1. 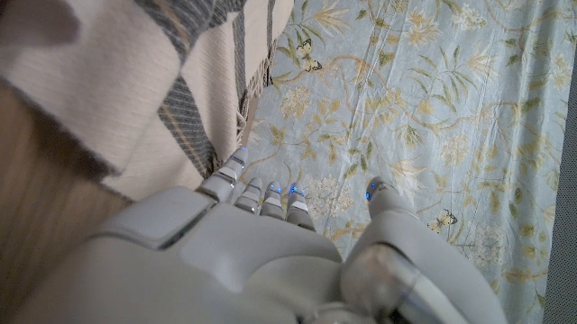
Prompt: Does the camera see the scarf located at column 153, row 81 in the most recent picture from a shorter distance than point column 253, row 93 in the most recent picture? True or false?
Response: true

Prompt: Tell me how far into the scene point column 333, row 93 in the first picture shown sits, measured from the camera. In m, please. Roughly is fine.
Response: 0.52m

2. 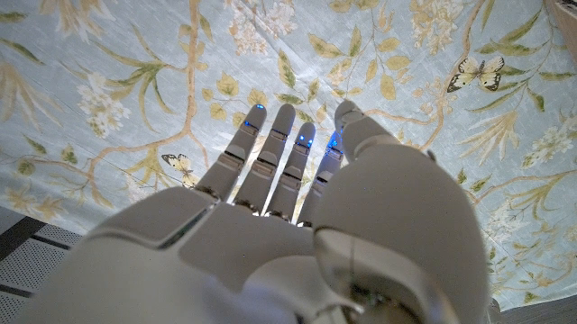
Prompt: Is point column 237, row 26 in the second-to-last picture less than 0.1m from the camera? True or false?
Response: false

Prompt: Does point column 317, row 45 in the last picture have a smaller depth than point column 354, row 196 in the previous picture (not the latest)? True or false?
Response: true

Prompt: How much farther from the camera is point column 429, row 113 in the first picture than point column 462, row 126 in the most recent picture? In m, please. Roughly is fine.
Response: 0.18m

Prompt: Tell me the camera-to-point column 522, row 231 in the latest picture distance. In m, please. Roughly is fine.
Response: 0.50m

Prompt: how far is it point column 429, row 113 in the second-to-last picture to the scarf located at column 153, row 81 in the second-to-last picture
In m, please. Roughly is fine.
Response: 0.62m

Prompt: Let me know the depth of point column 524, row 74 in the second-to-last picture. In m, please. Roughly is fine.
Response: 0.55m

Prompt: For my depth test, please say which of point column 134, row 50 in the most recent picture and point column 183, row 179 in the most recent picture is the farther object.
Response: point column 183, row 179 in the most recent picture

